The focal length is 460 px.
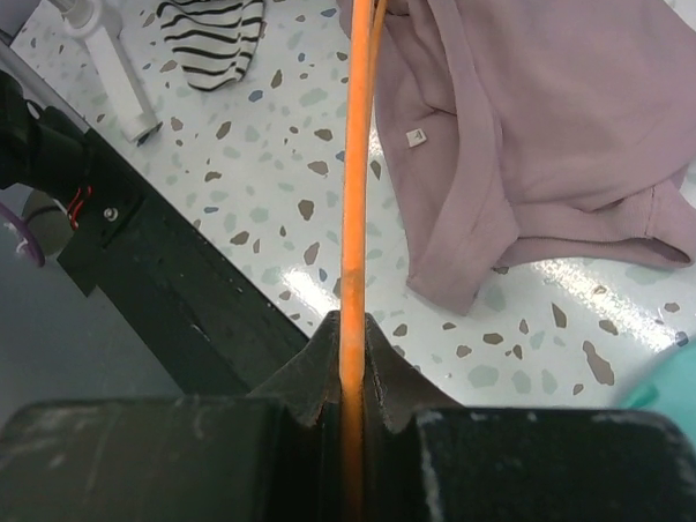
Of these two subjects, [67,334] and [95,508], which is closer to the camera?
[95,508]

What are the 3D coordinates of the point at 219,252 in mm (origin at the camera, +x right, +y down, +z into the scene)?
(-117, -8, 418)

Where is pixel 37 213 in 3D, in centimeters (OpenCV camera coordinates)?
(-35.0, -5.4, 51.2)

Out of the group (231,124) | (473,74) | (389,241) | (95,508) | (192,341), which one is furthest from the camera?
(231,124)

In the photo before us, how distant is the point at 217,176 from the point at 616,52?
1.119ft

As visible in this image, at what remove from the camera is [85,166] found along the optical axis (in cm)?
47.3

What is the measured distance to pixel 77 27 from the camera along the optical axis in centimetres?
50.5

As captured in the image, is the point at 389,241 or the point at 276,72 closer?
the point at 389,241

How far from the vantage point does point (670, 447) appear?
1.21 inches

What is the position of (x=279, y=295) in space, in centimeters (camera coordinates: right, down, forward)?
(-5.8, 2.9, 38.9)

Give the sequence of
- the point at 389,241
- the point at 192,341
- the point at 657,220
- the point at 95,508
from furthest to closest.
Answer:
the point at 192,341 → the point at 389,241 → the point at 657,220 → the point at 95,508

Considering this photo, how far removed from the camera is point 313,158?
0.403 m

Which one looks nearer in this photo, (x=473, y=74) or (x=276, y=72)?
(x=473, y=74)

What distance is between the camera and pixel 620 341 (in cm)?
29.4

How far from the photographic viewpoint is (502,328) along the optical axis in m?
0.322

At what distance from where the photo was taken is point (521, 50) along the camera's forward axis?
0.313 meters

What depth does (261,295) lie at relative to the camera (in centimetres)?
39.5

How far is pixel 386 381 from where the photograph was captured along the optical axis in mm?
86

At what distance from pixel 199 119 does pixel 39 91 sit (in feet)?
0.832

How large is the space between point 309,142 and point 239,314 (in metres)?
0.164

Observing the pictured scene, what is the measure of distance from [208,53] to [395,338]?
0.334 meters

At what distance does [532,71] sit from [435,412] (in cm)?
33.3

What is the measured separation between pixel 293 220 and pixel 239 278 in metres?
0.071
